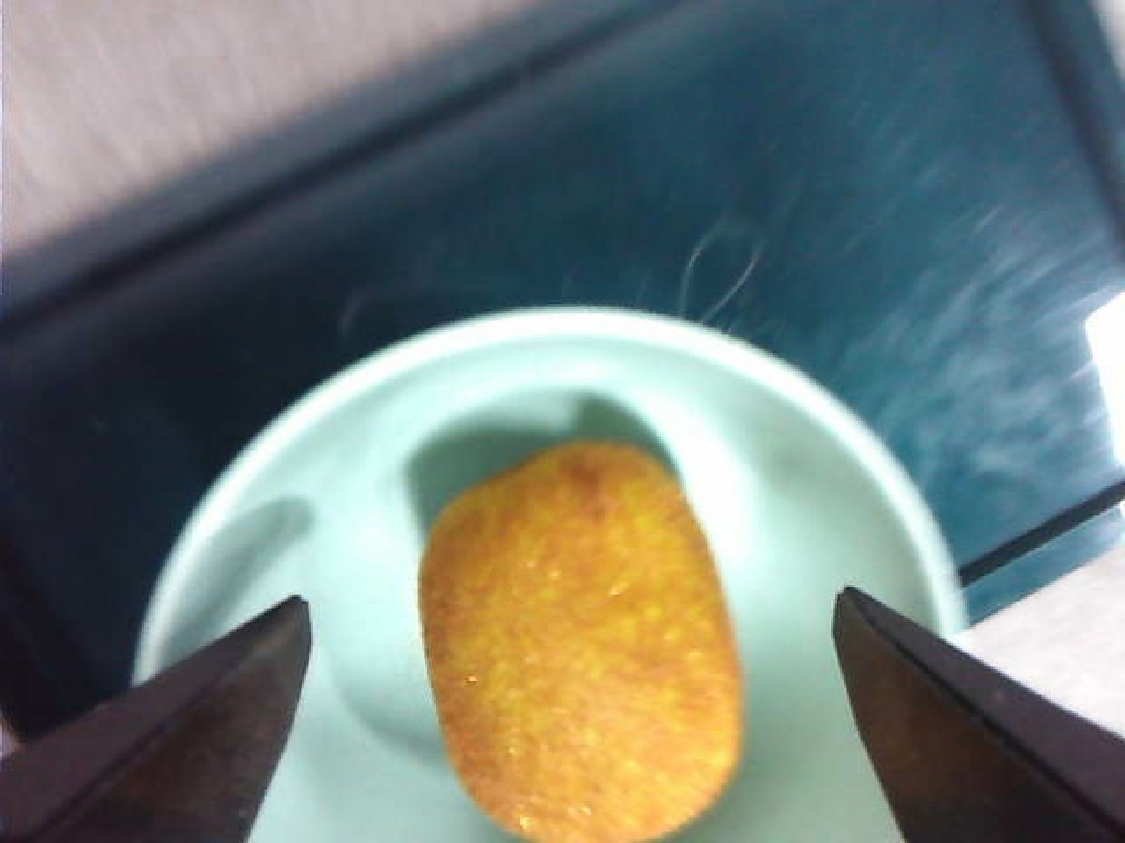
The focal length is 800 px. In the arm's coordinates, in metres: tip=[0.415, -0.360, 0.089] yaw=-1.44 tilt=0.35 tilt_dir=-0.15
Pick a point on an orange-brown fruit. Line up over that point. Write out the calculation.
Orange-brown fruit: pixel (584, 659)
Where the gripper would land: (577, 602)
Error right in the picture ≈ 0.002 m
Error up in the picture ≈ -0.009 m
Picture right, in the arm's axes = (cos(yaw), sin(yaw)) = (cos(-1.44), sin(-1.44)) = (0.130, -0.991)
Picture up, in the arm's axes = (-sin(yaw), cos(yaw)) = (0.991, 0.130)
Move = error right · picture right + error up · picture up = 0.002 · (0.130, -0.991) + (-0.009) · (0.991, 0.130) = (-0.009, -0.003) m
Target = tip + move = (0.415, -0.360) + (-0.009, -0.003) = (0.406, -0.363) m
Distance to move = √((-0.009)² + (-0.003)²) = 0.009 m
Lined up before moving (within 0.02 m)? 0.009 < 0.02, so yes
